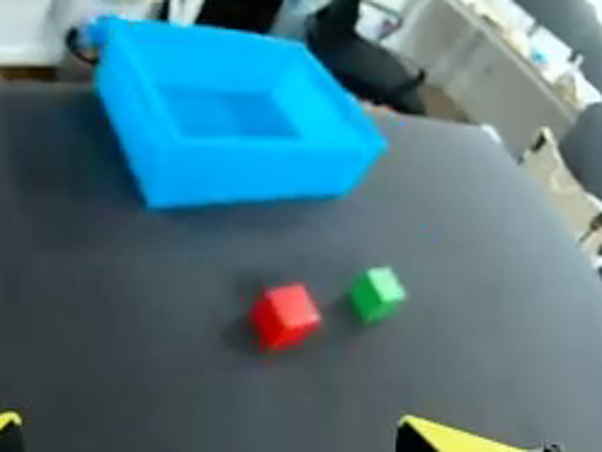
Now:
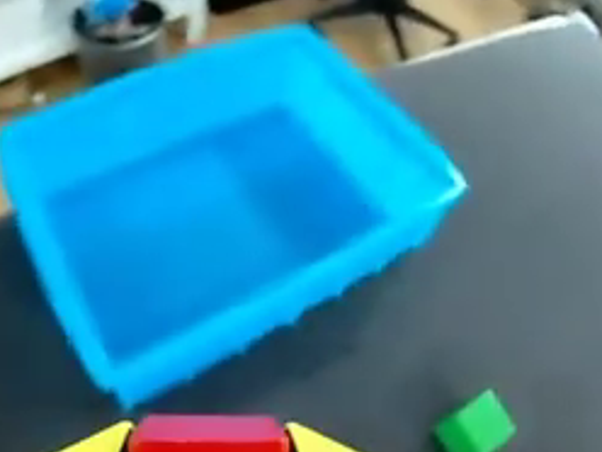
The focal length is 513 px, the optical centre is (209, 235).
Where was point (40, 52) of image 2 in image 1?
[24, 54]
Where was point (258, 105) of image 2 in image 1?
[253, 87]
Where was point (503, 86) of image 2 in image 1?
[416, 142]
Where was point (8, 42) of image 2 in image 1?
[3, 34]
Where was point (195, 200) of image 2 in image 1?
[206, 119]
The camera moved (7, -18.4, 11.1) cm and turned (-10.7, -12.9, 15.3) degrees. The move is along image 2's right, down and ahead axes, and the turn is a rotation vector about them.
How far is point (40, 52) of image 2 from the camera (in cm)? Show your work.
In image 1: (24, 54)
Lens distortion: too large to triangulate
Estimated depth ≈ 130.9 cm
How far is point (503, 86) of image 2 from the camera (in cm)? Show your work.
In image 1: (416, 142)
Lens distortion: too large to triangulate
Estimated depth ≈ 44.2 cm
